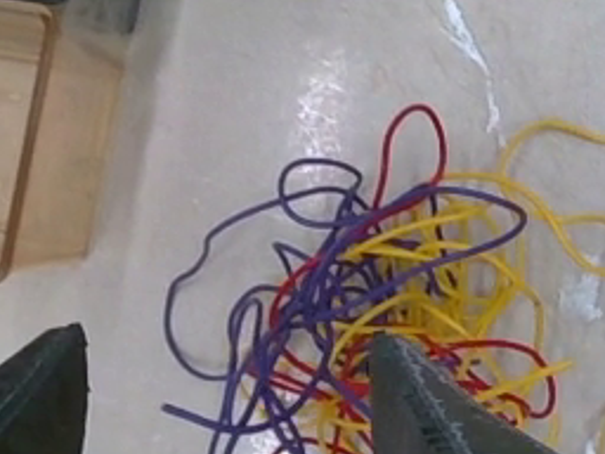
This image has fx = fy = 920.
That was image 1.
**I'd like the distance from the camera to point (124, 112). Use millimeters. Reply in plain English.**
Looking through the camera, point (124, 112) is about 319 mm away.

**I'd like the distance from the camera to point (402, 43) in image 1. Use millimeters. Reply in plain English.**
The camera sees point (402, 43) in image 1 at a depth of 302 mm.

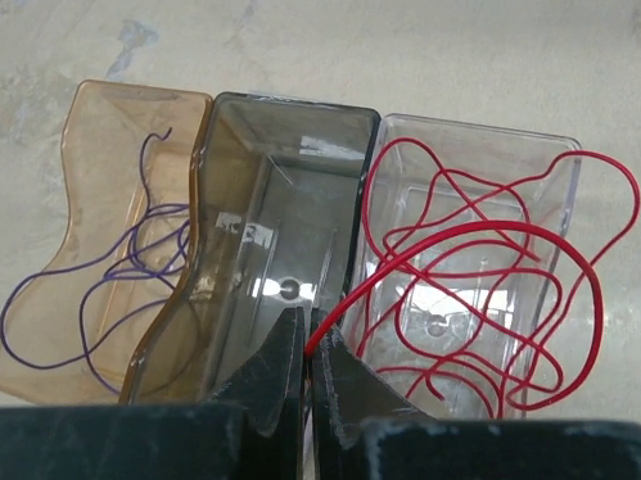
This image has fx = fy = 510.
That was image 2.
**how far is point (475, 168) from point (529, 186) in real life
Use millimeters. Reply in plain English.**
The 3D distance between point (529, 186) and point (475, 168) comes to 29 mm.

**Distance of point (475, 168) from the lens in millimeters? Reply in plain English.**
By my estimate, point (475, 168) is 268 mm from the camera.

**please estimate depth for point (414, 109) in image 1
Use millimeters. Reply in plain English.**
The distance between the lens and point (414, 109) in image 1 is 301 mm.

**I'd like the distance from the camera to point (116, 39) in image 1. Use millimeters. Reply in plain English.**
In camera coordinates, point (116, 39) in image 1 has a depth of 306 mm.

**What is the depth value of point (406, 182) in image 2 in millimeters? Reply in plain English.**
The range from the camera to point (406, 182) in image 2 is 277 mm.

